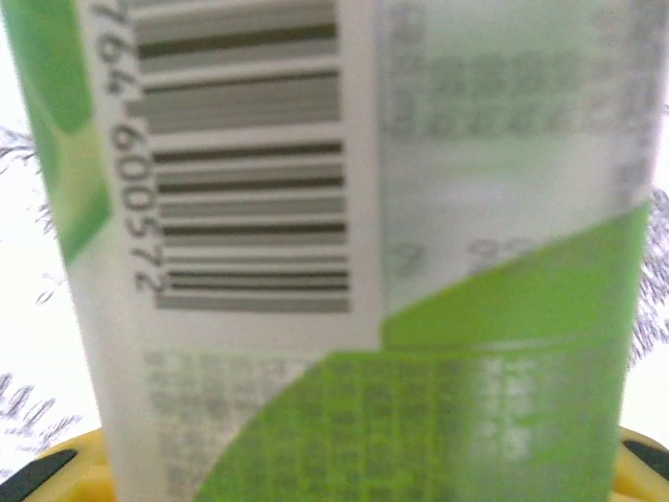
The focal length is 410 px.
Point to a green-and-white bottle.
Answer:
[345,263]

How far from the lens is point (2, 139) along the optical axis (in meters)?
0.090

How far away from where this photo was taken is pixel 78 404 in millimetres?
107

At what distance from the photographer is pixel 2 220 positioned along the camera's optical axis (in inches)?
3.70

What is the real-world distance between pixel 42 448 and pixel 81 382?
2.3cm

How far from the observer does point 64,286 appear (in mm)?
99

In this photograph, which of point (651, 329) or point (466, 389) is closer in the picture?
point (466, 389)

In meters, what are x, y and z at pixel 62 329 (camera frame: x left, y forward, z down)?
(0.069, 0.101, 0.020)

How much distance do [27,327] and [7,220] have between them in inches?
1.07

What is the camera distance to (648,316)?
0.111m

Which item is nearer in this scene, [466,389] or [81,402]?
[466,389]

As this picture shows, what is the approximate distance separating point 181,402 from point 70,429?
0.267 ft

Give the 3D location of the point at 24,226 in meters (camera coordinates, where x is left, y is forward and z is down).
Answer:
(0.074, 0.095, -0.006)

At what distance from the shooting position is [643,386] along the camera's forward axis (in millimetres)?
117

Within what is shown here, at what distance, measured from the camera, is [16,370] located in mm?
103

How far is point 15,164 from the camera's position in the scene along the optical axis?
0.091 m
